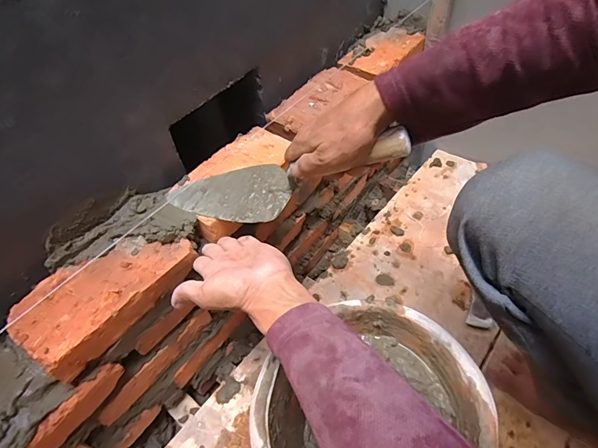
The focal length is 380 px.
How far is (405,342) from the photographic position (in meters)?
0.491

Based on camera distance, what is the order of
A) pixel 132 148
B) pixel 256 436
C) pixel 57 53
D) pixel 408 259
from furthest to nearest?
pixel 408 259 > pixel 132 148 > pixel 256 436 > pixel 57 53

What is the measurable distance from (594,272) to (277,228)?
0.419 meters

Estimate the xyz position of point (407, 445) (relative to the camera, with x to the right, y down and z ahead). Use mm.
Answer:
(71, 145, 246)

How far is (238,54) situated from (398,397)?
47.3 cm

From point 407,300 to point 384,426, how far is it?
435mm

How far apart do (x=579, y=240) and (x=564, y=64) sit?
140 mm

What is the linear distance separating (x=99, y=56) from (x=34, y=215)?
18.1 cm

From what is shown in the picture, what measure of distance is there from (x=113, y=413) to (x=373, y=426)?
1.250 feet

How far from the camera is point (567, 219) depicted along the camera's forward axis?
11.15 inches

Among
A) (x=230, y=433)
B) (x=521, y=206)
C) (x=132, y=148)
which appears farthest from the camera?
(x=230, y=433)

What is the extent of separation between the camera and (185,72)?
1.542 feet

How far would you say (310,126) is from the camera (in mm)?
392

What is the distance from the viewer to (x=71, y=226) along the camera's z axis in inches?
17.08

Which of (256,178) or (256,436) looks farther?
(256,178)

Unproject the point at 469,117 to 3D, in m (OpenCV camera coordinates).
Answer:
(0.163, -0.102, 0.359)

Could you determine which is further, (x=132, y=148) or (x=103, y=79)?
(x=132, y=148)

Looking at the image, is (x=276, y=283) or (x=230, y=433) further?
(x=230, y=433)

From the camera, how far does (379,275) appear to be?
707 millimetres

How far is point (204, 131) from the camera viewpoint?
0.759 metres

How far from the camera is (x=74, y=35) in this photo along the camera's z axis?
1.168 feet

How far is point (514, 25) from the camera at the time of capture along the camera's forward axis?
0.974 feet

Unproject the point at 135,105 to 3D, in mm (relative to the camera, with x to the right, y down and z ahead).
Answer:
(-188, -136, 430)
